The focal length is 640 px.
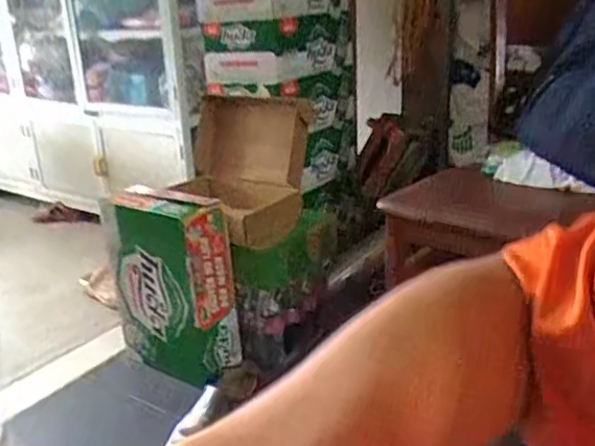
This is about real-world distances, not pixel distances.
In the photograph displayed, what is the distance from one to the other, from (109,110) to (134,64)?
219 millimetres

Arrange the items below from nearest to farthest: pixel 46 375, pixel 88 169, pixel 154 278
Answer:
1. pixel 154 278
2. pixel 46 375
3. pixel 88 169

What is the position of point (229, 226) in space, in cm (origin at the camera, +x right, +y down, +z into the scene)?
(-14.2, 0.7, 132.9)

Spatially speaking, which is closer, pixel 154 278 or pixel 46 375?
pixel 154 278

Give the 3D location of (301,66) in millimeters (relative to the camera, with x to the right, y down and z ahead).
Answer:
(10, -371, 1504)

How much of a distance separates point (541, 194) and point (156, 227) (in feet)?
2.510

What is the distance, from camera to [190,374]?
1.449 metres

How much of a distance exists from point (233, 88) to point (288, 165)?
24.4 cm

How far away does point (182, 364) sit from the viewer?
4.740ft

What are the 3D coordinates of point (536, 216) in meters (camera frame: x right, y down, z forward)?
(0.471, -0.012, 1.252)

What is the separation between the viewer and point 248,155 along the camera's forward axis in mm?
1667

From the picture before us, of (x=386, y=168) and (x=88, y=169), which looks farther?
(x=88, y=169)

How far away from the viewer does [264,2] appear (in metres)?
1.402

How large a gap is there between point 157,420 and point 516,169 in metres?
0.907

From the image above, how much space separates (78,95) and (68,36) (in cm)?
23.2

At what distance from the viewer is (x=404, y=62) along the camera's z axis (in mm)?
1839

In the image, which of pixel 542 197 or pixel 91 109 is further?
pixel 91 109

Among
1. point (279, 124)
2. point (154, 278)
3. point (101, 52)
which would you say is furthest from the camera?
point (101, 52)

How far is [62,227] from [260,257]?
1.571 metres

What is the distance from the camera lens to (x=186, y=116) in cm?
217.6

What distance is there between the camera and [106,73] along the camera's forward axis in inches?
96.63

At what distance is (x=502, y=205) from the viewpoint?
124.1 centimetres

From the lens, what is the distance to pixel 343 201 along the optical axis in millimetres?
1776
